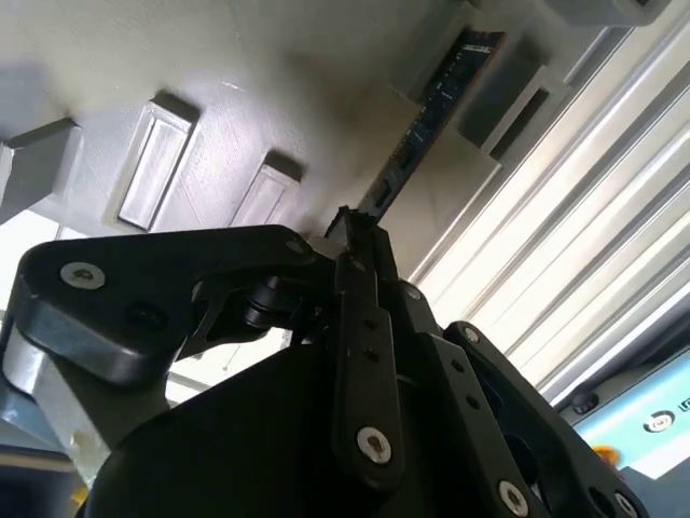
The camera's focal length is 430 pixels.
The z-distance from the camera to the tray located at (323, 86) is 17 cm.
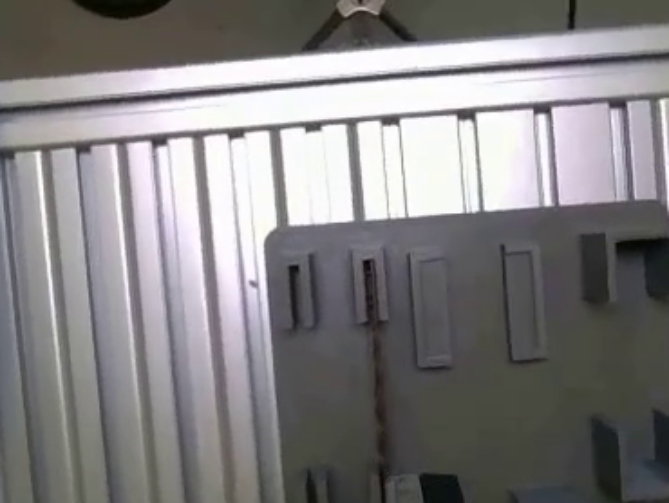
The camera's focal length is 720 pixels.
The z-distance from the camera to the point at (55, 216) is 38 cm.
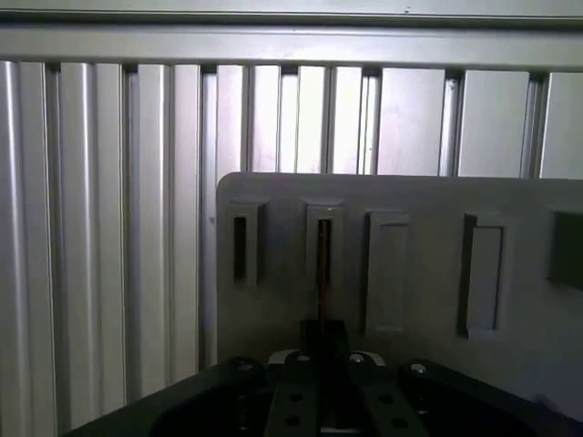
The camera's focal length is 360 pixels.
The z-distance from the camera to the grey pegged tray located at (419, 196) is 17 cm.
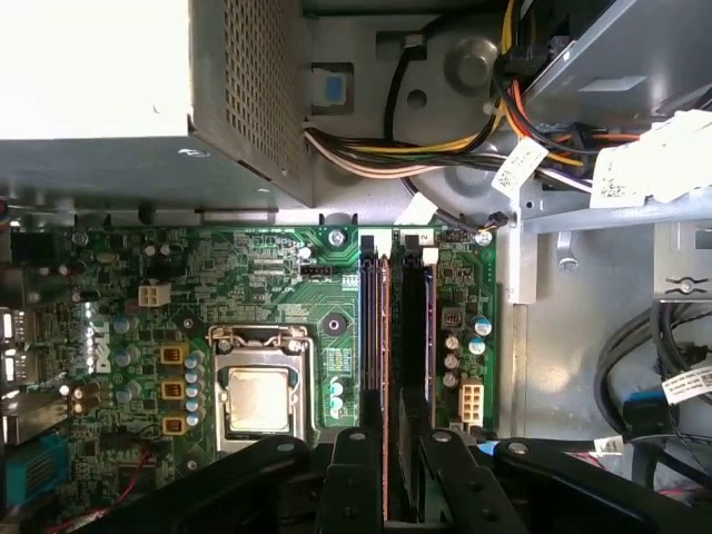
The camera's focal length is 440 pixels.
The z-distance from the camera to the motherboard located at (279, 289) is 22 cm.
